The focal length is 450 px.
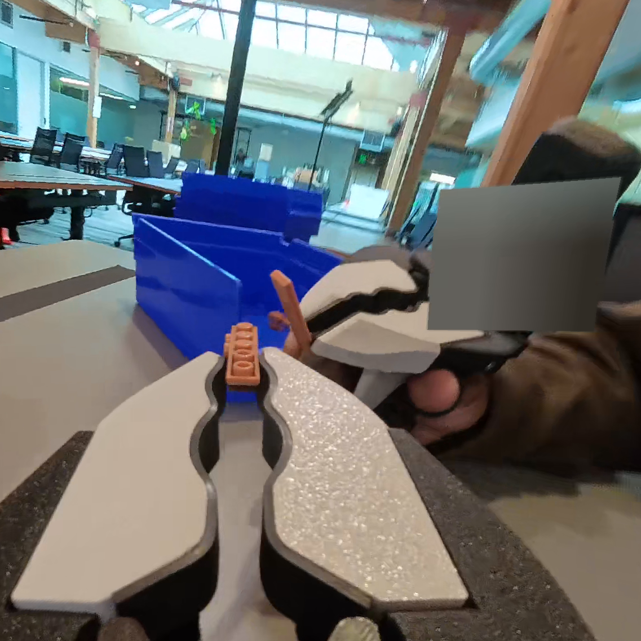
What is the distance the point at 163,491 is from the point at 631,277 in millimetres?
1070

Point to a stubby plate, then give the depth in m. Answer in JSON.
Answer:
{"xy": [242, 363], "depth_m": 0.122}

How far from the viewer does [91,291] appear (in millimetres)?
537

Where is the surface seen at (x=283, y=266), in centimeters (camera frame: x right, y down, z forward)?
(-5.7, -6.7, 63.3)

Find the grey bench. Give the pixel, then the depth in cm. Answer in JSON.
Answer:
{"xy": [52, 363], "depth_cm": 34.0}

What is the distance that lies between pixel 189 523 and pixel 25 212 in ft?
9.68

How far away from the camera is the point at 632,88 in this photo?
15.621ft

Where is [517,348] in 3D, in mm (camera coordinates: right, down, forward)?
(89, 16, 235)

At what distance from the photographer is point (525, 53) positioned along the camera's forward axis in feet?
19.06

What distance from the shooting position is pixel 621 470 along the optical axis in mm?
414

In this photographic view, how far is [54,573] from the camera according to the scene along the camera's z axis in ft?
0.18

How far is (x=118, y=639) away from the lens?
49 millimetres

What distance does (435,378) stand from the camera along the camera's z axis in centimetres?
22.6

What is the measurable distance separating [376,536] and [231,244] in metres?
0.56

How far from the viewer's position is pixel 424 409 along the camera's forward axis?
23.9 cm

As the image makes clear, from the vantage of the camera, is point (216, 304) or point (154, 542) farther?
point (216, 304)
